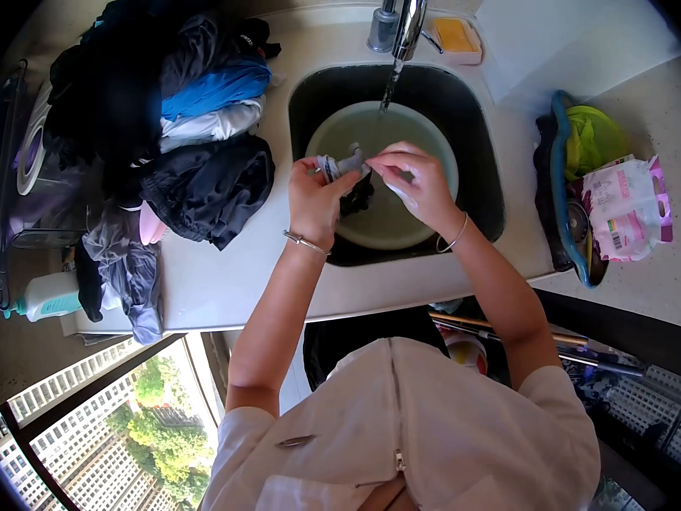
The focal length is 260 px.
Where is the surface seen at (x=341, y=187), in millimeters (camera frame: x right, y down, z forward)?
(1, -77, 292)

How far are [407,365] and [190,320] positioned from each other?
37.0cm

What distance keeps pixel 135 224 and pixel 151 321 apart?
17.8 centimetres

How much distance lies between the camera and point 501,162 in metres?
0.403

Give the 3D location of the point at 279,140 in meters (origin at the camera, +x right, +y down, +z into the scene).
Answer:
(-0.101, -0.189, 0.394)

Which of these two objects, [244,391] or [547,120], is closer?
[244,391]

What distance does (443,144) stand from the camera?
0.490 metres

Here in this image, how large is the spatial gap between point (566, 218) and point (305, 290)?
1.372ft

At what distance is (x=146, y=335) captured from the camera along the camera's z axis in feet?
1.256

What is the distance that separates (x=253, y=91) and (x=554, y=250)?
1.941ft

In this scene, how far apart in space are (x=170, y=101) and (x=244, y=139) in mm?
133

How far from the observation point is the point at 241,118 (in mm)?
318

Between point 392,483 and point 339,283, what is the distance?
29.8cm

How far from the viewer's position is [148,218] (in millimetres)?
345

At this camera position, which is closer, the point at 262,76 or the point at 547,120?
the point at 262,76

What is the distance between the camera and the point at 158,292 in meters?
0.389

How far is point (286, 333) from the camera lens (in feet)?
0.957

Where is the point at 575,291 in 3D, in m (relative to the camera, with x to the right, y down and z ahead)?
(0.585, 0.083, 0.450)

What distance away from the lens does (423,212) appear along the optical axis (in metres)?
0.292

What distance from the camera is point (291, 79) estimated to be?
39.5cm
